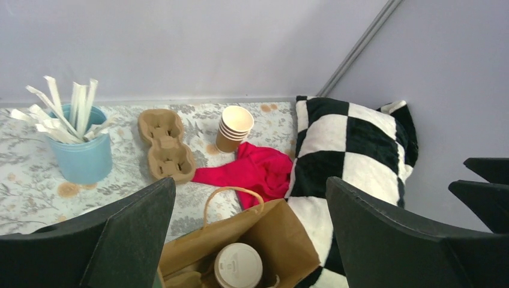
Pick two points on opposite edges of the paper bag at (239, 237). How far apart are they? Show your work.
Real size ~ 19.5 cm
Opposite edges: (179, 237), (308, 237)
Size in the image = 308 - 179 = 129 px
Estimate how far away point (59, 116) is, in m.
0.489
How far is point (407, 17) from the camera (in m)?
0.799
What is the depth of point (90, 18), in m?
0.539
